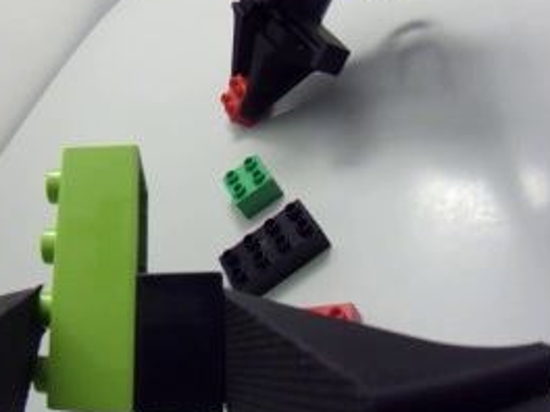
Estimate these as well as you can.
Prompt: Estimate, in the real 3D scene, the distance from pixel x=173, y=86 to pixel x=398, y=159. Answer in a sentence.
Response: The real-world distance between pixel x=173, y=86 and pixel x=398, y=159 is approximately 291 mm.

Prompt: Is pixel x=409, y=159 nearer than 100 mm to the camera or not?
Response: no

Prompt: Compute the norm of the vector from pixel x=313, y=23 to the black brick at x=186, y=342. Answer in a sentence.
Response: The direct distance between pixel x=313, y=23 and the black brick at x=186, y=342 works out to 278 mm.

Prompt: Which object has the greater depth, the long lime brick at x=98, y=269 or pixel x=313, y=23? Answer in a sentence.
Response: Of the long lime brick at x=98, y=269 and pixel x=313, y=23, the more distant from the viewpoint is pixel x=313, y=23.

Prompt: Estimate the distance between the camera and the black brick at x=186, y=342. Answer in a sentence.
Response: Measured from the camera, the black brick at x=186, y=342 is 99 mm away.

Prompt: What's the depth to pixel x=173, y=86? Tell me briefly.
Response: In camera coordinates, pixel x=173, y=86 has a depth of 498 mm.

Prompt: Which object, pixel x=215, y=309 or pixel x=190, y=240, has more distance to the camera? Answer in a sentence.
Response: In terms of distance to the camera, between pixel x=215, y=309 and pixel x=190, y=240 the larger belongs to pixel x=190, y=240.

